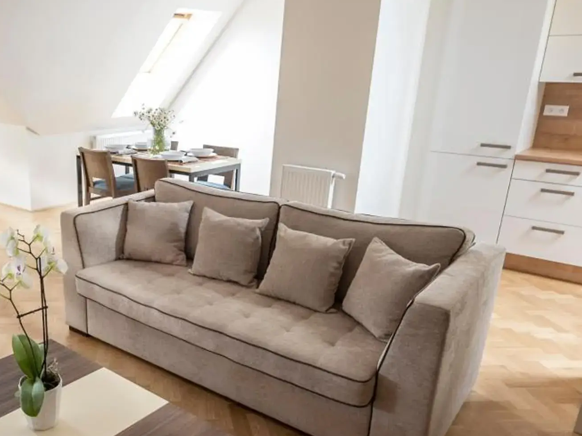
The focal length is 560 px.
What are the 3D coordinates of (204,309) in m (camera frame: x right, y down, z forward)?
(-0.40, 0.42, 2.55)

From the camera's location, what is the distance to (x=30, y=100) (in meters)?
5.14

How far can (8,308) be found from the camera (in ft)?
10.8

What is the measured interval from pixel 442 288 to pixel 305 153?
7.20 feet

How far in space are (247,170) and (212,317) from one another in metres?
4.55

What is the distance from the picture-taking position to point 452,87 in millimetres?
4764

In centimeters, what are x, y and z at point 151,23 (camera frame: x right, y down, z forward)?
(-137, -185, 548)

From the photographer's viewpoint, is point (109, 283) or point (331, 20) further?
point (331, 20)

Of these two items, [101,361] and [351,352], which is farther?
[101,361]

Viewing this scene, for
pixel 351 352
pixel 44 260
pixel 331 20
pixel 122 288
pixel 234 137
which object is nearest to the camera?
pixel 44 260

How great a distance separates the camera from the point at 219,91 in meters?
6.88

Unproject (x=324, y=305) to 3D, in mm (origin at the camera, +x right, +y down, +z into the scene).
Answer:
(133, 407, 2643)

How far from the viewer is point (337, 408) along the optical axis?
88.3 inches

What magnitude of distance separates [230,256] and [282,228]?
301 millimetres

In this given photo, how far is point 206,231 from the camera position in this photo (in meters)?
2.99

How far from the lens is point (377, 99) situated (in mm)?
4104

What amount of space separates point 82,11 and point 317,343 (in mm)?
3728

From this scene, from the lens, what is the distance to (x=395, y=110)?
4.48 meters

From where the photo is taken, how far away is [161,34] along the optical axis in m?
6.11

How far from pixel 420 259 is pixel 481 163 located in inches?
92.5

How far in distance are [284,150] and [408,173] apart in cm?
123

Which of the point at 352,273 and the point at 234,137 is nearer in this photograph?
the point at 352,273

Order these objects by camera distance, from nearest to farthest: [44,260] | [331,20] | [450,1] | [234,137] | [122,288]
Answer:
[44,260] → [122,288] → [331,20] → [450,1] → [234,137]
